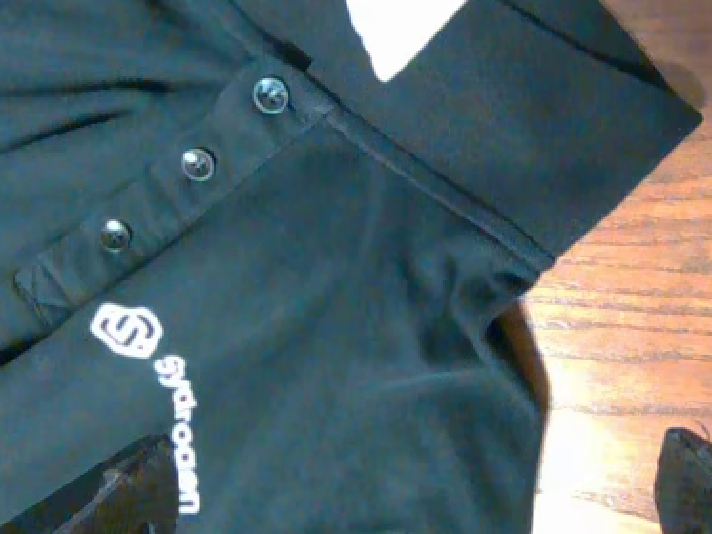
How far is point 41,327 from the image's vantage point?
0.25 metres

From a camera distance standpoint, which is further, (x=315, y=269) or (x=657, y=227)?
(x=315, y=269)

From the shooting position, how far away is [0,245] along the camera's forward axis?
24.9cm

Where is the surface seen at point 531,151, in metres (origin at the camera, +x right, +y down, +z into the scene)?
(0.056, -0.037, 0.191)

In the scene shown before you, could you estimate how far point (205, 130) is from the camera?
0.722 feet

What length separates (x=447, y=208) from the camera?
20.1 centimetres

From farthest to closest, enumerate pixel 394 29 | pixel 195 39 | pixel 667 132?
1. pixel 195 39
2. pixel 394 29
3. pixel 667 132

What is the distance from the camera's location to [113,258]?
0.769ft

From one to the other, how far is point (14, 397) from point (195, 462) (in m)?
0.07

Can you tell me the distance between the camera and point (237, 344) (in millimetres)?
226

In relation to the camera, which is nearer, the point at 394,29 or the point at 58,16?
the point at 394,29

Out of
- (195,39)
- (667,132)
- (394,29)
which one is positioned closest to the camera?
(667,132)

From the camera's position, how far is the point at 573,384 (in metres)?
0.20

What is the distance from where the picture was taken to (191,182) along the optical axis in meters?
0.22

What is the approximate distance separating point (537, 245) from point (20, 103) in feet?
0.65

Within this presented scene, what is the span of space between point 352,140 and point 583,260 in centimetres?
8.6

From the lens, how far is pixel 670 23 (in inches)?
7.07

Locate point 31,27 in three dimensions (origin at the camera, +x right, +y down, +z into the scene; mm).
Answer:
(-118, -88, 234)

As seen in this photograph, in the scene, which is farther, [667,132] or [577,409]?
[577,409]

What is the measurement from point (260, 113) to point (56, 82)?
0.08 m

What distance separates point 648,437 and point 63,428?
210 mm

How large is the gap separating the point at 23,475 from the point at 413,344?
16.0 cm

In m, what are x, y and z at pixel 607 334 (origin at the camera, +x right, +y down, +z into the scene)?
(0.083, 0.022, 0.196)
